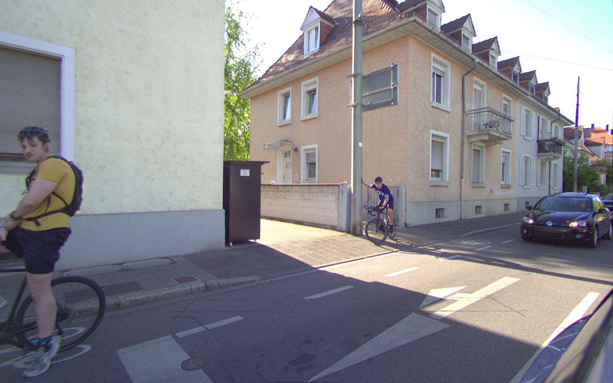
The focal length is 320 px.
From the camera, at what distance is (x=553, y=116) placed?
25.4 metres

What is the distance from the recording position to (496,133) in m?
15.7

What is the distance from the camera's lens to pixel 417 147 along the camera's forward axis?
12.5 metres

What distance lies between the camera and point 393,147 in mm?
12623

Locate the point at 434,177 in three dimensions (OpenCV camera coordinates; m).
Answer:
(5.81, -0.42, 13.91)

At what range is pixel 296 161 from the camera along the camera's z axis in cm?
1732

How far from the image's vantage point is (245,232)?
759 centimetres

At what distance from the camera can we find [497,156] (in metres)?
17.9

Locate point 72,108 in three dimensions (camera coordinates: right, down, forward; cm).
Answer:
(-391, -130, 541)

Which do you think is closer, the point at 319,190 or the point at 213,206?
the point at 213,206

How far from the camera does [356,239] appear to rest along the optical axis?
8770mm

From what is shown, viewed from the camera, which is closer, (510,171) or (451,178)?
(451,178)

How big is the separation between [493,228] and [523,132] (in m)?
12.2

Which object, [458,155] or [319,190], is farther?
[458,155]

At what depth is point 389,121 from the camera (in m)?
12.7

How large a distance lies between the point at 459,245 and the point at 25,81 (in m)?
10.1

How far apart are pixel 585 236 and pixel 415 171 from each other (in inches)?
212

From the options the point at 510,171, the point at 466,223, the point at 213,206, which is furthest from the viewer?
the point at 510,171

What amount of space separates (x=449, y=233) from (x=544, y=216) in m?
2.68

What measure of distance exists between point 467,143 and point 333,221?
917 cm

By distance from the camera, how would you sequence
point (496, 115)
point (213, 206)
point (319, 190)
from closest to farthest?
point (213, 206) → point (319, 190) → point (496, 115)

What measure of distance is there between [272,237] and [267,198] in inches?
195

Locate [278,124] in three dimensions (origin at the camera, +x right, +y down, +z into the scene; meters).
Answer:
(-1.42, -3.54, 18.58)
